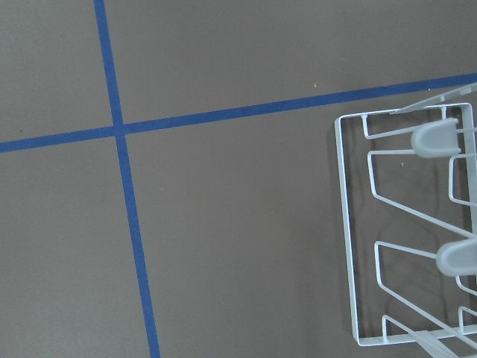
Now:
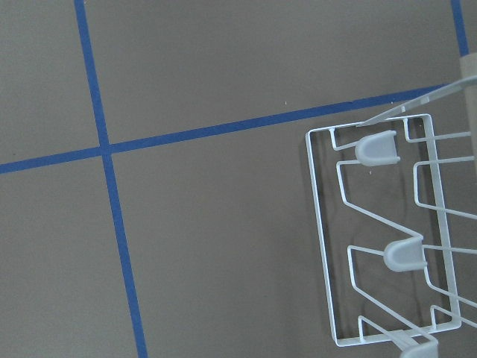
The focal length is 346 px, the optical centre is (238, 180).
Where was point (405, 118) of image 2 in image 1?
[443, 106]
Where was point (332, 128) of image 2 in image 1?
[364, 115]
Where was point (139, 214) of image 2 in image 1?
[154, 200]
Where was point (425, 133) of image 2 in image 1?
[463, 123]
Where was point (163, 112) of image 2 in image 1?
[182, 92]
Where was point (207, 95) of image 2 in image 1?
[230, 75]
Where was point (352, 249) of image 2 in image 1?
[380, 245]
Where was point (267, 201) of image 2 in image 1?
[290, 191]
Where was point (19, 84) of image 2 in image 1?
[27, 56]
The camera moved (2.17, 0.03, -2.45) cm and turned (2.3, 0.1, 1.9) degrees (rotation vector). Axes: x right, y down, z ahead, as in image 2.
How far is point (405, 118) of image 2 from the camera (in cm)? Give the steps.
Match in image 1: (443, 106)
Lens distortion: small
Without the rotation = (443, 106) rotated by (-2.3, -0.1, -1.9) degrees = (438, 114)
Parallax in x = 438 − 405 = 33 px
Pixels from centre = 438 − 238 = 200 px
Depth = (focal length × move right − pixels from centre × move ahead) ÷ parallax = (346 × 2.17 − 200 × (-2.45)) ÷ 33 = (750.82 − (-490)) ÷ 33 = 1240.82 ÷ 33 = 37.6 cm
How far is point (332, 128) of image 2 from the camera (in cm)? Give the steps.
Match in image 1: (364, 115)
Lens distortion: small
Without the rotation = (364, 115) rotated by (-2.3, -0.1, -1.9) degrees = (360, 125)
Parallax in x = 360 − 332 = 28 px
Pixels from centre = 360 − 238 = 122 px
Depth = (focal length × move right − pixels from centre × move ahead) ÷ parallax = (346 × 2.17 − 122 × (-2.45)) ÷ 28 = (750.82 − (-298.9)) ÷ 28 = 1049.72 ÷ 28 = 37.5 cm
